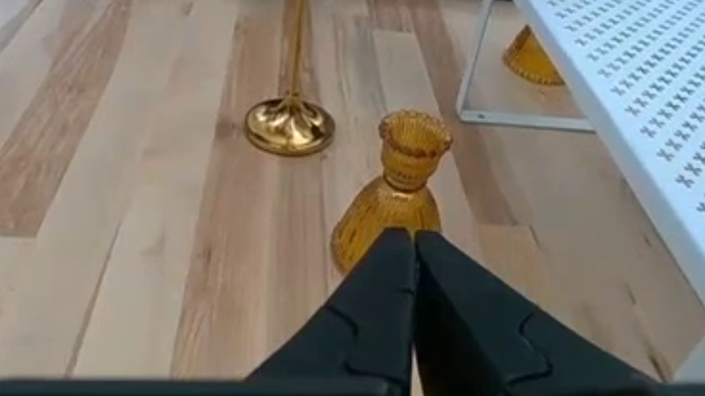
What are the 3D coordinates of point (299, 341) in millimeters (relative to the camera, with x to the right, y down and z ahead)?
(-6, 15, 68)

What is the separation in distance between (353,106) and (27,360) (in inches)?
11.23

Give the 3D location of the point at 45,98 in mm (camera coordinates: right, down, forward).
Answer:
(-217, -71, 437)

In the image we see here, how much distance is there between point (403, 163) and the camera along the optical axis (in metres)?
0.313

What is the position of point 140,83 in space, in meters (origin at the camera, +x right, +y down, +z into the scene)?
(-0.160, -0.087, 0.468)

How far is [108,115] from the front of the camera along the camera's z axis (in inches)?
17.03

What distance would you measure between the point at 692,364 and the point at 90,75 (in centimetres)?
42.9

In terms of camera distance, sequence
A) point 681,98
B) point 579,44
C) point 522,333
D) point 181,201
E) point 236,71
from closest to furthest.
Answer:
point 522,333, point 681,98, point 579,44, point 181,201, point 236,71

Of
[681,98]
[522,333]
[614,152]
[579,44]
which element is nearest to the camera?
[522,333]

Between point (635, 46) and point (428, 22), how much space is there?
319mm

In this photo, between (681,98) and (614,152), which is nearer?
(614,152)

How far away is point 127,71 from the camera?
18.78 inches

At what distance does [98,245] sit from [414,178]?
0.581 ft

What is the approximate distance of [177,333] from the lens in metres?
0.313

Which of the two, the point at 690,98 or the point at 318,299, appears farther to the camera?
the point at 318,299

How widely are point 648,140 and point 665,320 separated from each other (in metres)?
0.156

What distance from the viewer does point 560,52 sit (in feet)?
1.018

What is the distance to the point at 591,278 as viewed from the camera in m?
0.380

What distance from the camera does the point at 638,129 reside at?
25.8 centimetres

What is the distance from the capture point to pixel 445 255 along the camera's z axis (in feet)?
0.301

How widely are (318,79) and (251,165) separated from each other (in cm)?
12.6

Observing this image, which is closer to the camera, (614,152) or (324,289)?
(614,152)

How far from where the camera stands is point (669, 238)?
0.730 ft
